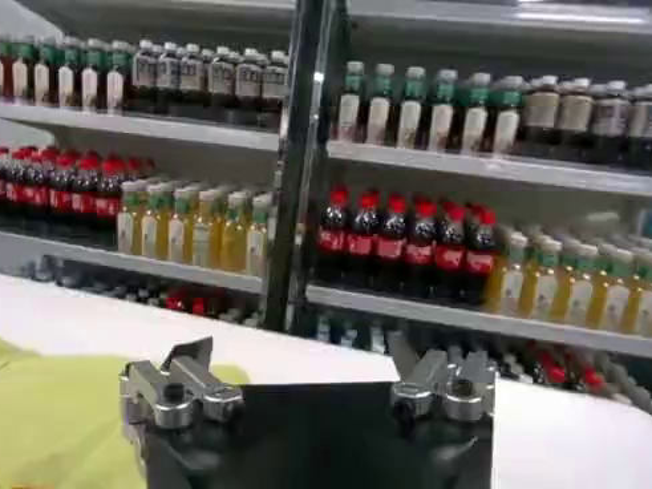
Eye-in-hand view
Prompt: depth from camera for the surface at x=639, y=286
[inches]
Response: 40.9 inches.

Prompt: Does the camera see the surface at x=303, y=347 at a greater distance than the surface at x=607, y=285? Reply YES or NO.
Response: NO.

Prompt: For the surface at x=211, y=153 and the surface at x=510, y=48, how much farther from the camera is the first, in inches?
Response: 8.7 inches.

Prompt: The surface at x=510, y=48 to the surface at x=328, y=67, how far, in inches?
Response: 20.2 inches.

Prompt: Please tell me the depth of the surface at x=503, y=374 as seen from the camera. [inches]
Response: 43.9 inches.

